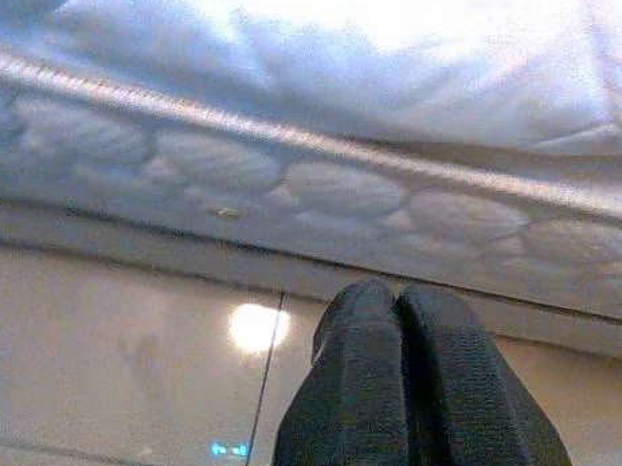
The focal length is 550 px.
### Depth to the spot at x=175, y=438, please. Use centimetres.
70.3

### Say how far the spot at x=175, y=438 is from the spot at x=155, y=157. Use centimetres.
48.1

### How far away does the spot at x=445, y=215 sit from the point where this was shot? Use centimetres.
34.9

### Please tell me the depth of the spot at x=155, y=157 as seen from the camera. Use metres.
0.341

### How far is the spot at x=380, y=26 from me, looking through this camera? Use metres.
0.197

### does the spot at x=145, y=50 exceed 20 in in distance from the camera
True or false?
false

